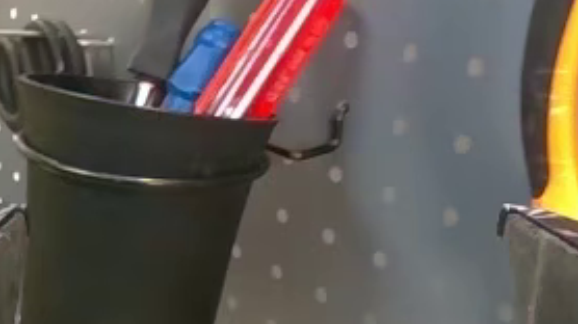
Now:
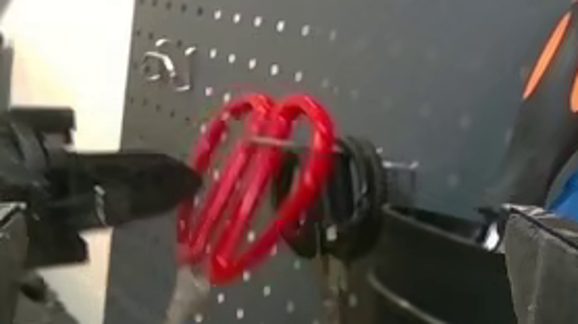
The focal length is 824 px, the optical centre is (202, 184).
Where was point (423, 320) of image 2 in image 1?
[47, 165]
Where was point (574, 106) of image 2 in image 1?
out of view
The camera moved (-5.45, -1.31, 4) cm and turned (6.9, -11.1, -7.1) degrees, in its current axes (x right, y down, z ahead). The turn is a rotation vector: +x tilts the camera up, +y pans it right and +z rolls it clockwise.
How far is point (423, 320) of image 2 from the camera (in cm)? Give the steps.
In image 1: (47, 165)
Lens distortion: small
Corrected for the turn = (47, 165) rotated by (-6.9, 11.1, 7.1) degrees = (205, 255)
Parallax in x = 205 - 423 = -218 px
Pixels from centre = 205 - 202 = 3 px
Depth = (focal length * move right - pixels from centre * move ahead) / parallax = (824 * (-5.45) - 3 * 4) / (-218) = (-4490.8 - 12) / (-218) = -4502.8 / (-218) = 20.7 cm
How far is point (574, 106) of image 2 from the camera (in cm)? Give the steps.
In image 1: out of view, so can't triangulate
Depth by eye: about 25.3 cm
